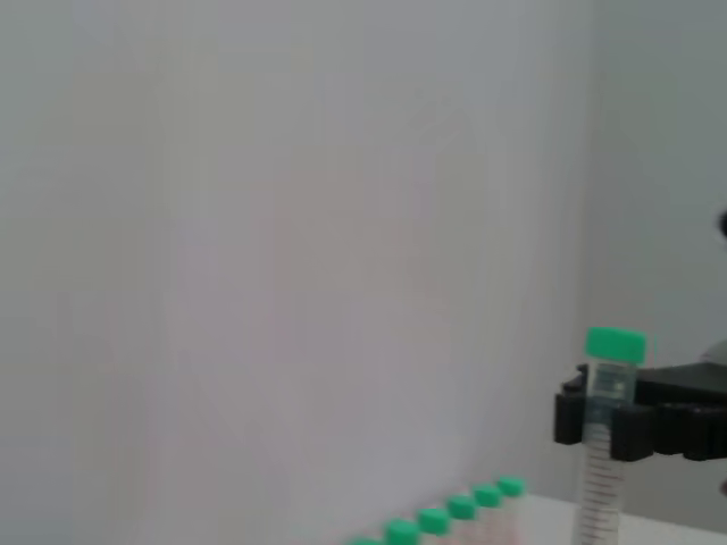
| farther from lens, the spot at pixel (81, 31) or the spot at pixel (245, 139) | the spot at pixel (245, 139) |
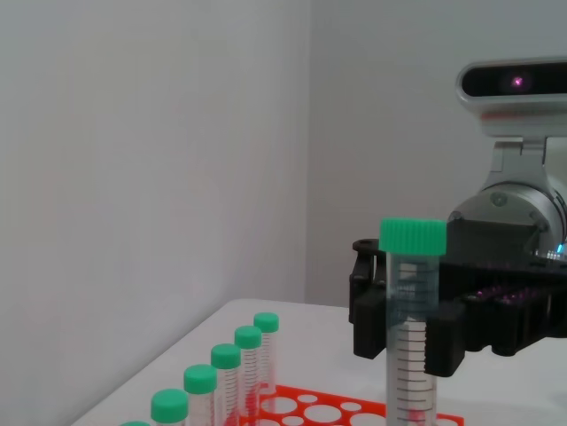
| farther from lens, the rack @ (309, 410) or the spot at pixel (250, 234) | the spot at pixel (250, 234) |
